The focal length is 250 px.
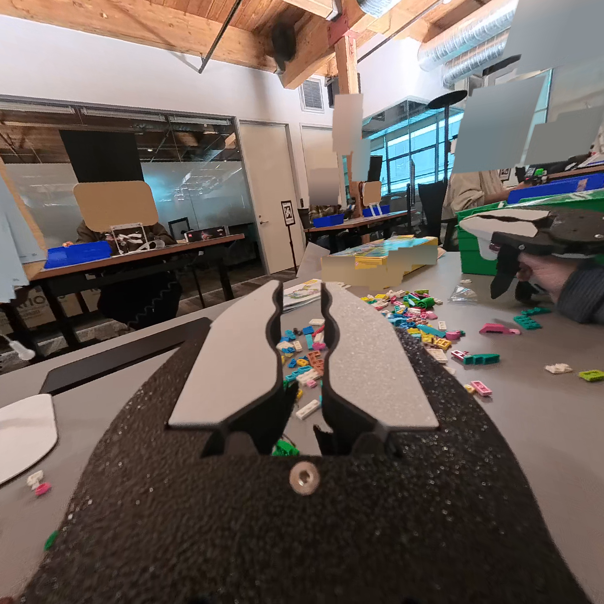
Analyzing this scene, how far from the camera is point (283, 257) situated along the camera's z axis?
4675mm

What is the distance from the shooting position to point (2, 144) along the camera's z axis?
101.19 inches

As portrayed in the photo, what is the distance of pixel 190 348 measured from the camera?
8.5 centimetres

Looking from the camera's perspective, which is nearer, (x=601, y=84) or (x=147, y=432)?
(x=147, y=432)

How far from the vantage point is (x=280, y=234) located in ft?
15.003

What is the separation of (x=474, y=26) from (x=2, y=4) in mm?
5248

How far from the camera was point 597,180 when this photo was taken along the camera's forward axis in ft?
5.108

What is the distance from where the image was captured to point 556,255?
30.2 cm

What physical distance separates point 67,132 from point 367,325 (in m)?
1.630

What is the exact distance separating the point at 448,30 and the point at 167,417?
568.8 centimetres

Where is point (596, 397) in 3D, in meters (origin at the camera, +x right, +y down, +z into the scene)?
(0.231, 0.075, 0.199)

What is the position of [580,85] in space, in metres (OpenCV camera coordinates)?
(4.842, -3.759, 4.405)

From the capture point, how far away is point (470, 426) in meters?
0.063

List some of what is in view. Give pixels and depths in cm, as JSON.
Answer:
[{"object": "scattered bricks", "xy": [405, 313], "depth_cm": 39.5}]

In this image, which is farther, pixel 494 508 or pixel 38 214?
pixel 38 214

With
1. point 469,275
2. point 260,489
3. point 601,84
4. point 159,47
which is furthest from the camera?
point 601,84

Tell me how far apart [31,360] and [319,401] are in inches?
79.44

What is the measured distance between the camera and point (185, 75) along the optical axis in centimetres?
327.6
